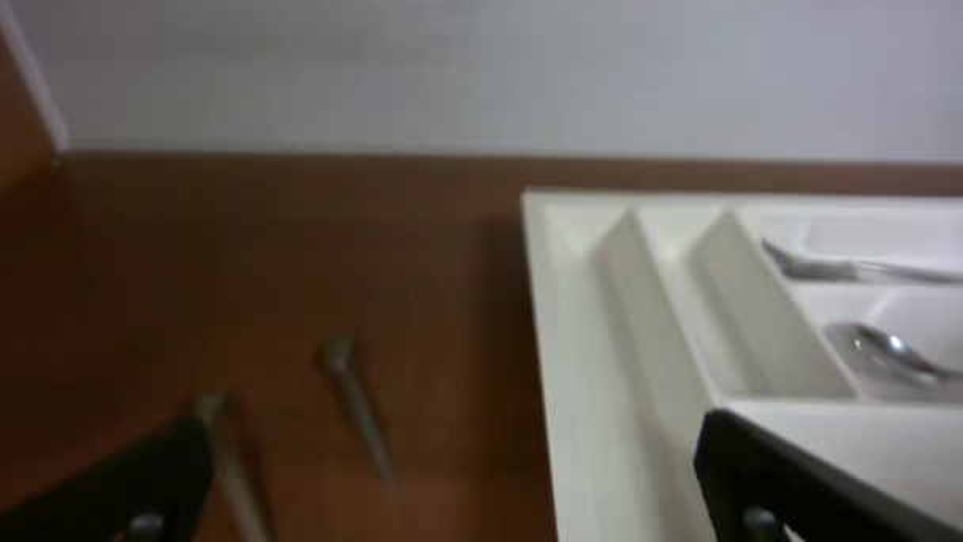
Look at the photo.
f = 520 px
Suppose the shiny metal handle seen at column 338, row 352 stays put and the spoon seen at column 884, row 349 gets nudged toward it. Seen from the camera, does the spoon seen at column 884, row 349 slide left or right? left
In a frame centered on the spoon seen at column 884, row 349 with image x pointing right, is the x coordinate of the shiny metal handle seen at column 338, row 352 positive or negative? negative
